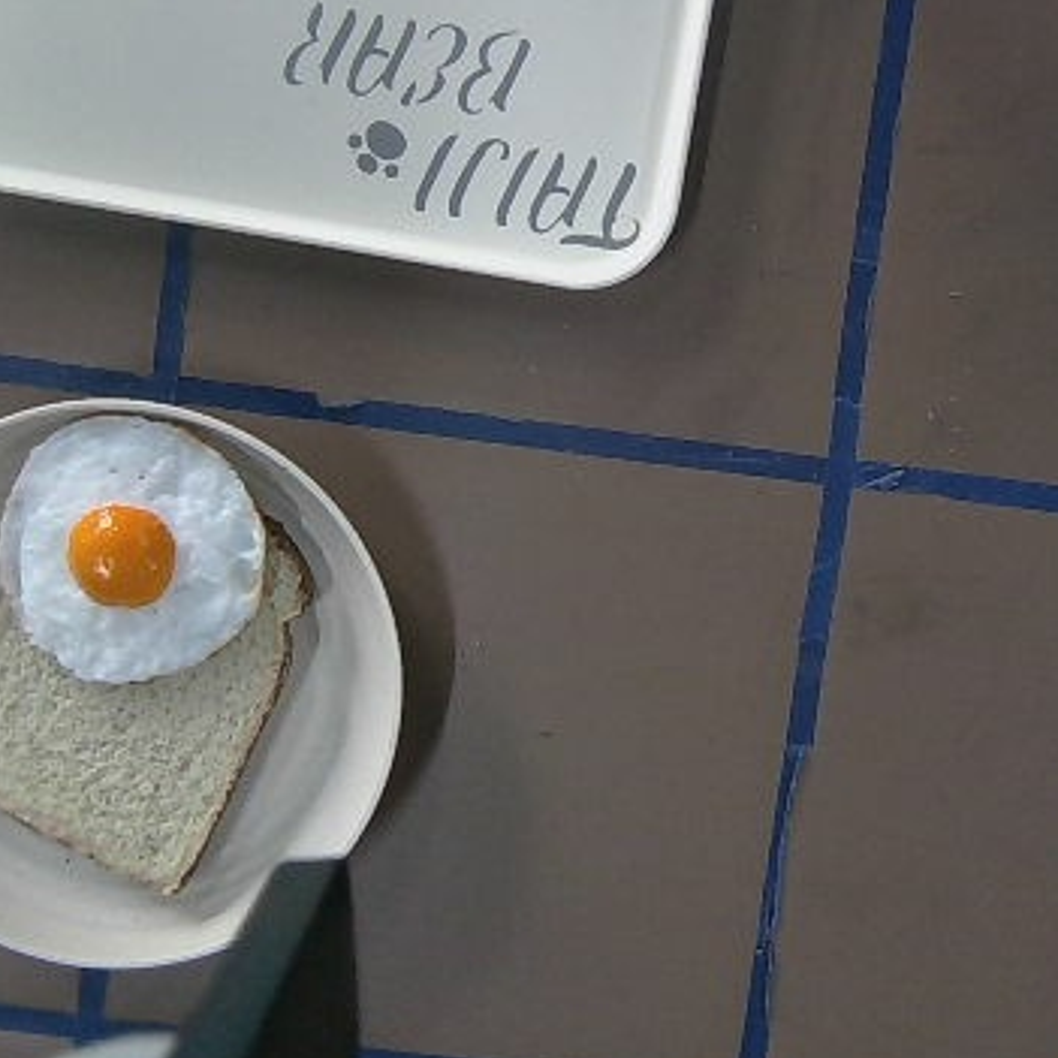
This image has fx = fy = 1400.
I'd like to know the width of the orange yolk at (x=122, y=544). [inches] Approximately 1.3 in.
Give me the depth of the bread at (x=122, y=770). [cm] Approximately 48.7 cm.
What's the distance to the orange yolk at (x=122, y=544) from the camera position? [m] Approximately 0.466 m.
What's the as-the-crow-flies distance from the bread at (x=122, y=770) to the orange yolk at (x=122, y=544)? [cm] Approximately 8.4 cm.
